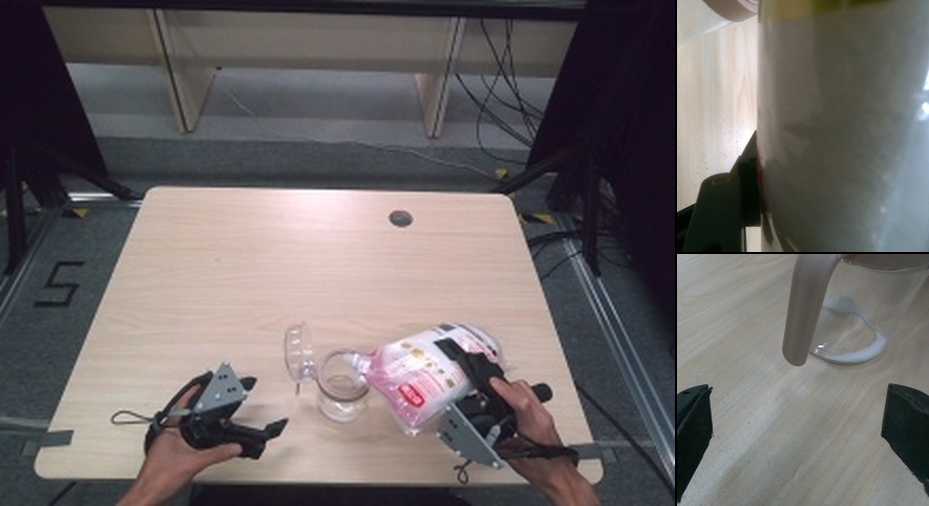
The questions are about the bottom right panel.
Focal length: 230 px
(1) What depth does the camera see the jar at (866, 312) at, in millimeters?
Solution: 224 millimeters
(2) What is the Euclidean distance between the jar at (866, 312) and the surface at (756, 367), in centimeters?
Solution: 12.4 centimeters
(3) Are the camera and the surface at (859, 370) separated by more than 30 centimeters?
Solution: no
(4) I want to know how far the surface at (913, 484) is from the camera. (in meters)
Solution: 0.134 meters
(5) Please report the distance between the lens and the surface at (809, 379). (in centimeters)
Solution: 16.8 centimeters
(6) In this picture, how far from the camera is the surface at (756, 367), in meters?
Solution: 0.167 meters
